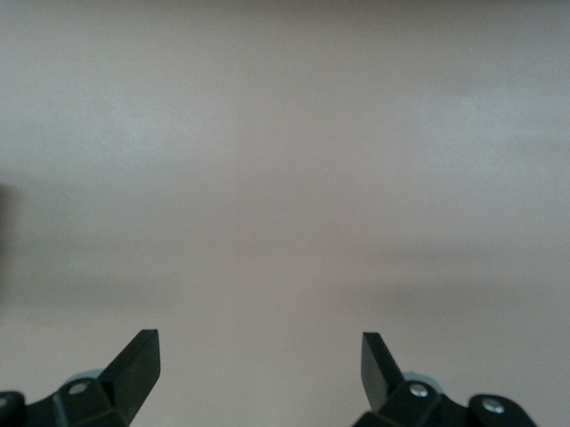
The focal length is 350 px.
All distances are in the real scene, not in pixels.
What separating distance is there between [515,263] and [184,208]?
22.08 inches

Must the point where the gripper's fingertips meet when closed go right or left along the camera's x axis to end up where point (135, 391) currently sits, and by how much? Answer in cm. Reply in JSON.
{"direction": "left", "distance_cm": 4.5}

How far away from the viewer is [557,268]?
0.57 meters

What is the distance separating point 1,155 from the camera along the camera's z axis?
0.56 meters

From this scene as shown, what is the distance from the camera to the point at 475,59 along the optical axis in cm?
54.3

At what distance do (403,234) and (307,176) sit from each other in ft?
0.61

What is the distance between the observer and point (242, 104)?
0.55 meters

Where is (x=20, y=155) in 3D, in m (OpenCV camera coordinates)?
(-0.440, -0.099, 0.563)

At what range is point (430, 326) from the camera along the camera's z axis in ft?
1.92

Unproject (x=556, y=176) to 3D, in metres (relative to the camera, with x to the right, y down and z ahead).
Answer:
(0.442, -0.063, 0.560)

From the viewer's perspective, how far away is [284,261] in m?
0.58

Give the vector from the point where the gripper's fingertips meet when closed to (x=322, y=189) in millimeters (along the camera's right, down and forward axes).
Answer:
(69, -101, 402)

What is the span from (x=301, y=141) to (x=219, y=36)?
0.21m

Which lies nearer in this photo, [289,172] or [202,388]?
[289,172]

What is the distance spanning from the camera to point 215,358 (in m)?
0.59

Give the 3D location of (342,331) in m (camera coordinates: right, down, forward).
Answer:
(0.094, 0.199, 0.587)

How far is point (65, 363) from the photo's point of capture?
0.60 metres

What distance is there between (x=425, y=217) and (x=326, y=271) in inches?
7.35

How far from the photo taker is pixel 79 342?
593mm

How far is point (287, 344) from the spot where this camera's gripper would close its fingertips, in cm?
45.7

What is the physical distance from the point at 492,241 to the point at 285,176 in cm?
36.3

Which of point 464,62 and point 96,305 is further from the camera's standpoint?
point 96,305

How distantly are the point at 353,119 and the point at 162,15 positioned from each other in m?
0.34

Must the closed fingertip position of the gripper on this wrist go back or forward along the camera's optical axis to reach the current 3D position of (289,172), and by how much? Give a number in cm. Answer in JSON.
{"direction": "forward", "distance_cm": 39.9}

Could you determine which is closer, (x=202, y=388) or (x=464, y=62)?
(x=464, y=62)
